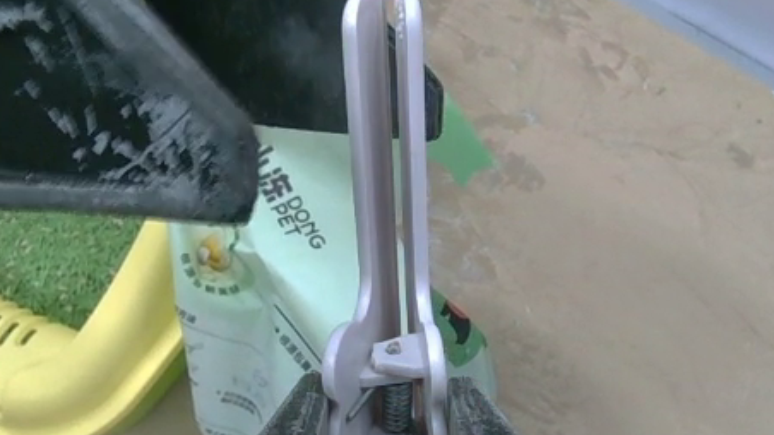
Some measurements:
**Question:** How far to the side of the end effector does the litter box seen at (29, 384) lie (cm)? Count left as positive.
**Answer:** +19.1

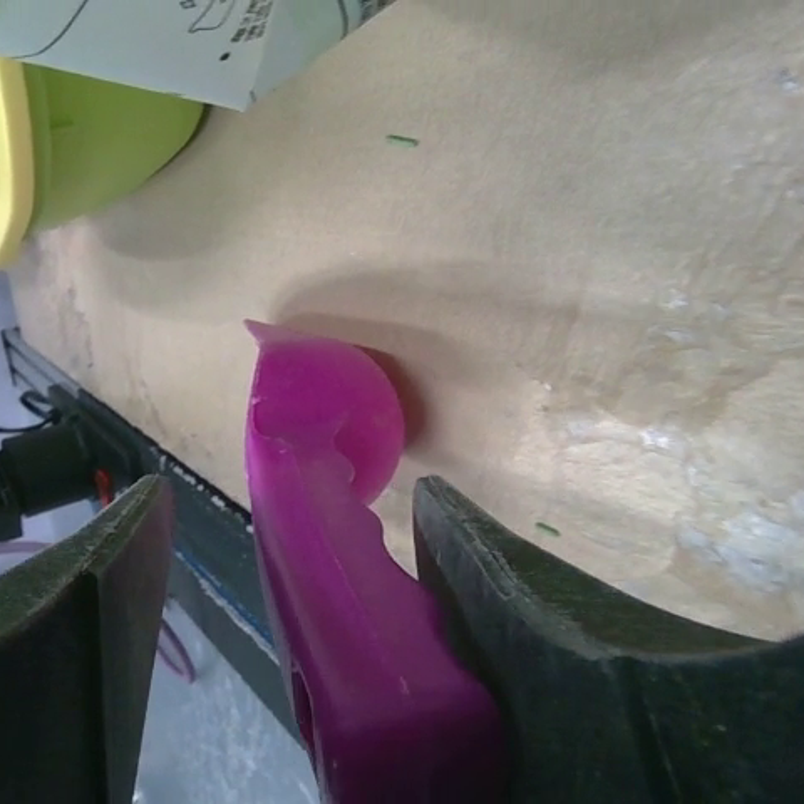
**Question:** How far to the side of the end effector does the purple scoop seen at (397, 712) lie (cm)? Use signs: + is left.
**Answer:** -1.2

